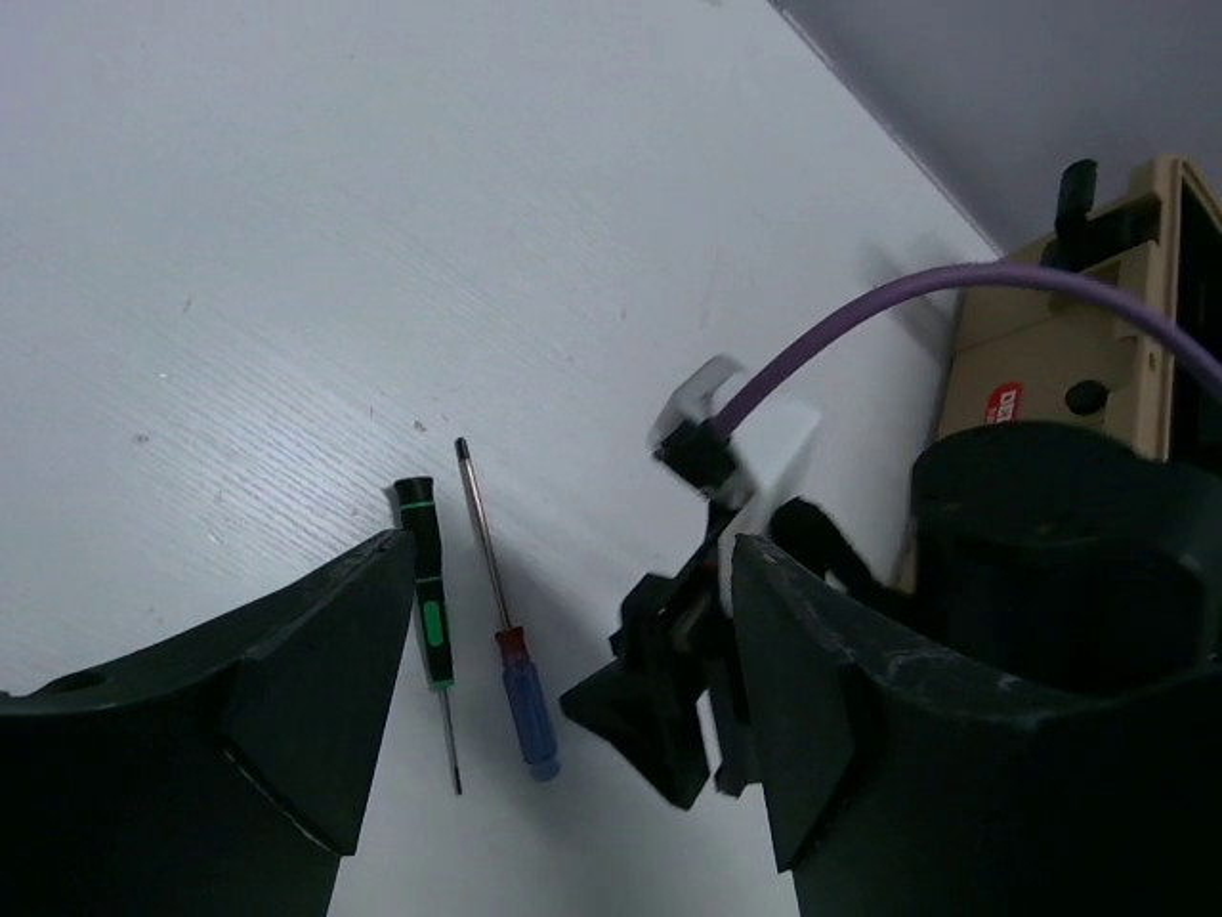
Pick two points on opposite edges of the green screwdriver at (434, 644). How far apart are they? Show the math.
Real span: about 14.7 cm
Opposite edges: (412, 478), (455, 792)
Span in pixels = sqrt((455 - 412)^2 + (792 - 478)^2) = 317 px
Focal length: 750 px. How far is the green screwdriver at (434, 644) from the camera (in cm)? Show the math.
Distance = focal length * real span / span in pixels = 750 * 14.7 / 317 = 34.8 cm
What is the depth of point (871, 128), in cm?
65.4
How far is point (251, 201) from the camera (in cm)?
35.5
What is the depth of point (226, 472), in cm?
32.4
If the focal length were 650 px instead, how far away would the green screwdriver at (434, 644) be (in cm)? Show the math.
Distance = focal length * real span / span in pixels = 650 * 14.7 / 317 = 30.1 cm
